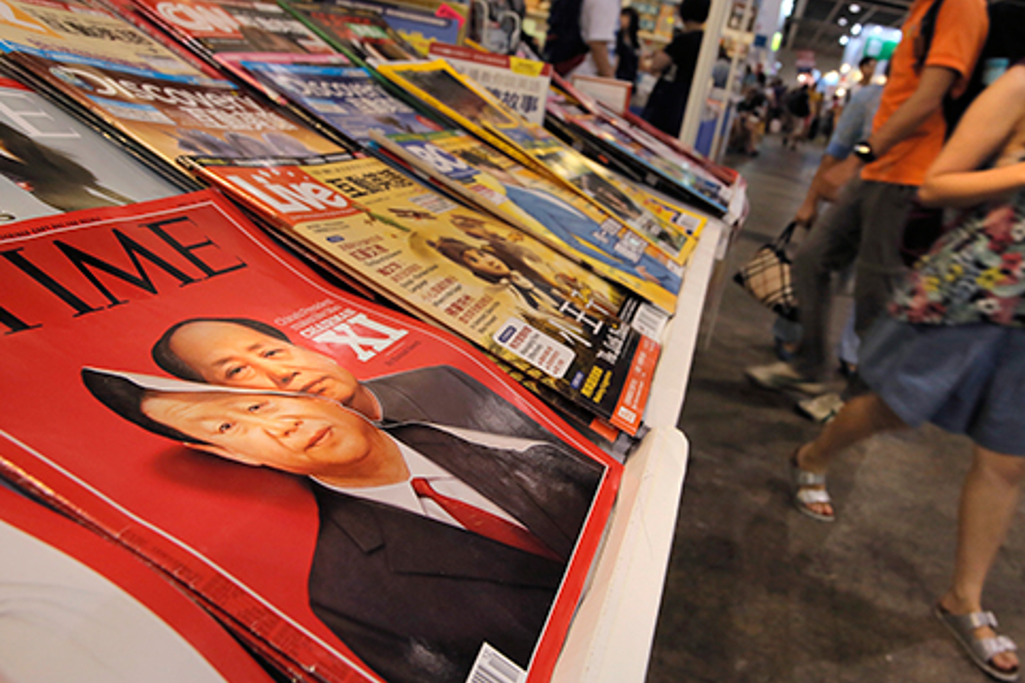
Please identify which of the floral pattern top seen at [1021, 247] and the white sandal seen at [977, 643] is nearest the camera.
The floral pattern top
How broad is the white sandal seen at [977, 643] in metres?
Roughly 0.10 meters
Can u tell how long the white sandal seen at [977, 643] is
Report lengths in metres.
Roughly 0.24 meters
